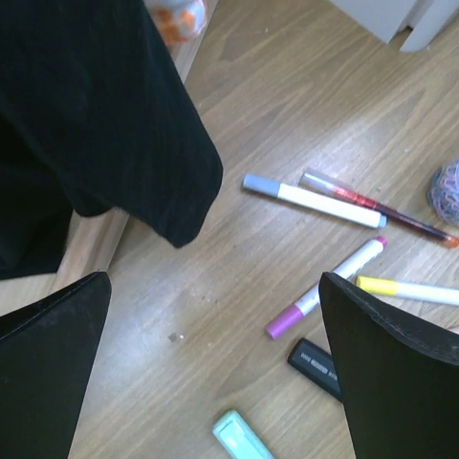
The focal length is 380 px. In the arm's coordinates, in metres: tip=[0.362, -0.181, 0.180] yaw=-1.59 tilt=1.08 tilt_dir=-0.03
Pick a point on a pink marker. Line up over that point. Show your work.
Pink marker: at (309, 300)
Where the gripper would land: (217, 297)
Error right in the picture ≈ 0.073 m
Error up in the picture ≈ -0.003 m
Picture right, in the arm's axes = (cos(yaw), sin(yaw)) = (cos(-1.59), sin(-1.59)) = (-0.019, -1.000)
Picture up, in the arm's axes = (-sin(yaw), cos(yaw)) = (1.000, -0.019)
Move = error right * picture right + error up * picture up = 0.073 * (-0.019, -1.000) + (-0.003) * (1.000, -0.019) = (-0.004, -0.073) m
New position = tip + move = (0.362, -0.181) + (-0.004, -0.073) = (0.358, -0.254) m
Distance to move = sqrt((-0.004)^2 + (-0.073)^2) = 0.073 m
Lined up before the move (within 0.02 m)? 0.073 >= 0.02, so no
